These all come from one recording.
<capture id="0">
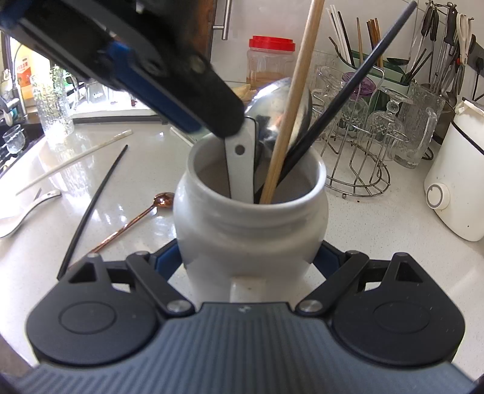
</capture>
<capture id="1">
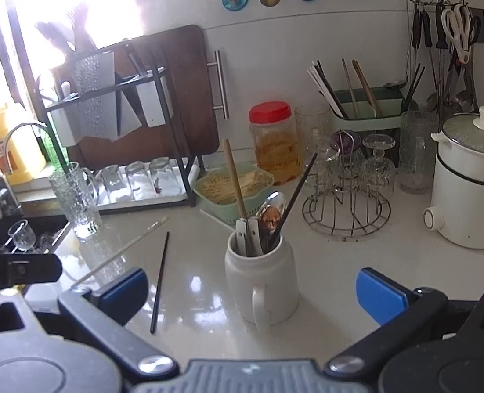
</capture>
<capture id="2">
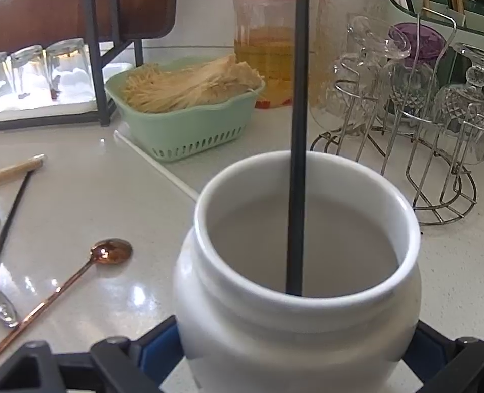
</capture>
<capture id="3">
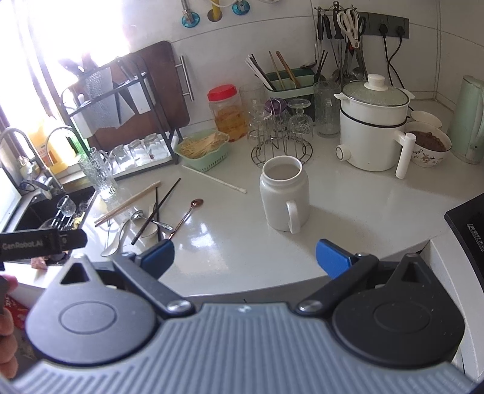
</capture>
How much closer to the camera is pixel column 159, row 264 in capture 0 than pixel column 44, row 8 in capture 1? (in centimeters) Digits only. 56.8
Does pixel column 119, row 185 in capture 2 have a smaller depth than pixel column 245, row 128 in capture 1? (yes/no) Yes
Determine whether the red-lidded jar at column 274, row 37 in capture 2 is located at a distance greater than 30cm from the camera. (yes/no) Yes
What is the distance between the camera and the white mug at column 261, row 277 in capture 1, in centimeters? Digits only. 36.7
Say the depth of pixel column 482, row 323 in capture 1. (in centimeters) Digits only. 6.5
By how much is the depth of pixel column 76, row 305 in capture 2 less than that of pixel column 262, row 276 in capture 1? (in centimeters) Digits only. 14.4
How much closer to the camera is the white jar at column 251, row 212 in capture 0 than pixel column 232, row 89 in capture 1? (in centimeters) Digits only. 65.1
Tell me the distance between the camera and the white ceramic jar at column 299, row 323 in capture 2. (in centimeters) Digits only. 7.6
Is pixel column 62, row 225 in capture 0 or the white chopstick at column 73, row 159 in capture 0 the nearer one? pixel column 62, row 225 in capture 0
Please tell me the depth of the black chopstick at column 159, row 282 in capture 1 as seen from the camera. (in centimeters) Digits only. 52.3
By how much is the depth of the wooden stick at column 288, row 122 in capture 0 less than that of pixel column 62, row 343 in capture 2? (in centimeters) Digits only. 11.5
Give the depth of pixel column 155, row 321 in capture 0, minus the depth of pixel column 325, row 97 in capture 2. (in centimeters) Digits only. -39.4
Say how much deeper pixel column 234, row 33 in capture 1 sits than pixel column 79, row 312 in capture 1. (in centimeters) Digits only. 58.1
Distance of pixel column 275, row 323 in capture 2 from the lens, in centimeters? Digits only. 7.8
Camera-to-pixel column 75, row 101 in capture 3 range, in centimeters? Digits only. 50.5
